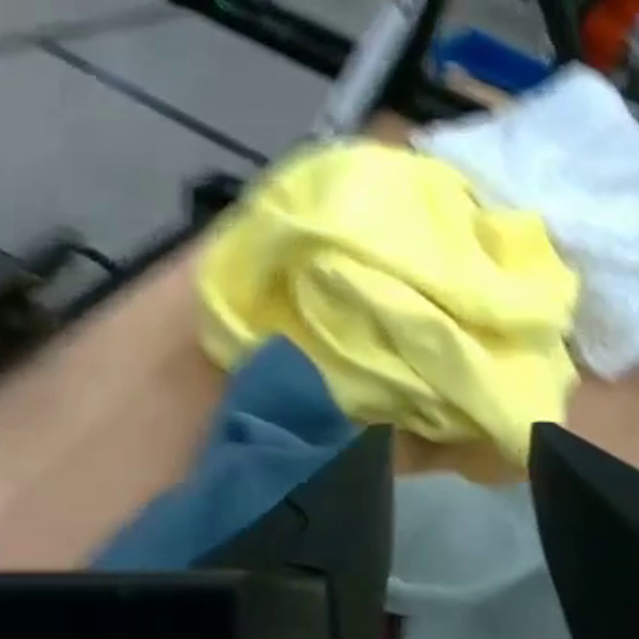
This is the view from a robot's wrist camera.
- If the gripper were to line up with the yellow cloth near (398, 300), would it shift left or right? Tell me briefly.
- For the yellow cloth near (398, 300), it's left.
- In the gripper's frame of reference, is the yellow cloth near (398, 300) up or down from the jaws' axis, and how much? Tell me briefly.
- Go 2.2 cm down.
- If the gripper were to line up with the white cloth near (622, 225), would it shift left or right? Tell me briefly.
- For the white cloth near (622, 225), it's right.
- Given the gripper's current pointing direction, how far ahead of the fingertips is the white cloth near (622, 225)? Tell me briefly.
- 30.8 cm along the approach axis.
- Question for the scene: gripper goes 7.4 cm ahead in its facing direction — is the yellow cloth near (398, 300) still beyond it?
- yes
